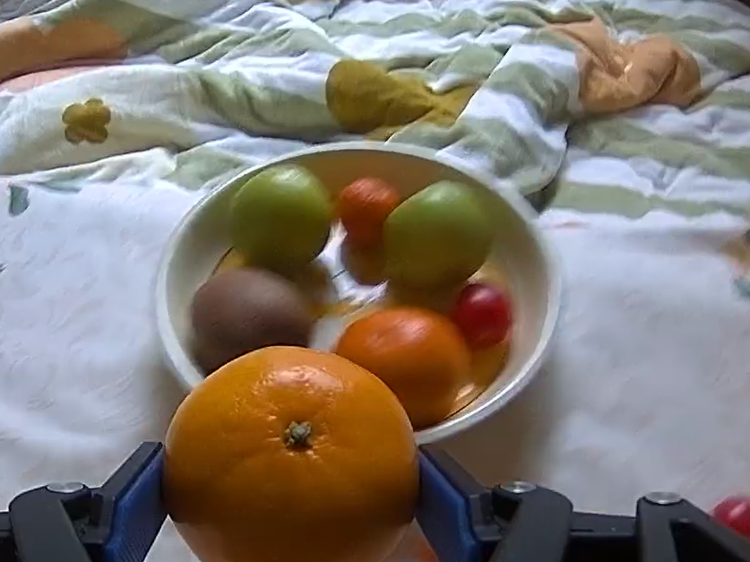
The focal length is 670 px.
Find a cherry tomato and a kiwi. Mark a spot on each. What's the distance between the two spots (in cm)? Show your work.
Cherry tomato: at (483, 315), depth ≈ 29.5 cm
Kiwi: at (244, 310), depth ≈ 28.8 cm
Difference in the image plane ≈ 10.8 cm
Depth difference = 29.5 − 28.8 = 0.7 cm
Total distance = √(difference in the image plane² + depth difference²) = √(10.8² + 0.7²) = 10.8 cm
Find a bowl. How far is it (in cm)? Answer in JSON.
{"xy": [199, 241], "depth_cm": 34.8}
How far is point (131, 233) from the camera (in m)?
0.395
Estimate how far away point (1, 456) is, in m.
0.300
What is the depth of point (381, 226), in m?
0.342
